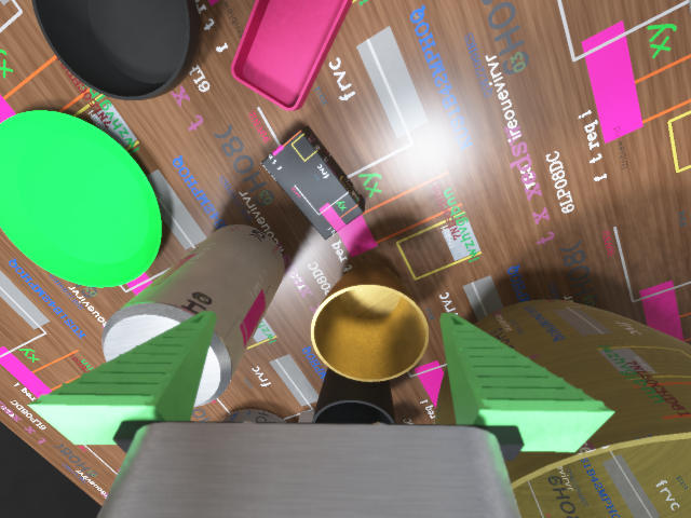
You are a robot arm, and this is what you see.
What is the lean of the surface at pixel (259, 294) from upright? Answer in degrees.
0
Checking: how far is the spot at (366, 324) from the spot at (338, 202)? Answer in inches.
4
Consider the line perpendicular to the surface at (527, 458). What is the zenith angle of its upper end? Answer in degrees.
89
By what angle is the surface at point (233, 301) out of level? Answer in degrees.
90
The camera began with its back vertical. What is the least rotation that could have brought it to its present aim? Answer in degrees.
65
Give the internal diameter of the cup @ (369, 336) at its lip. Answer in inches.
3
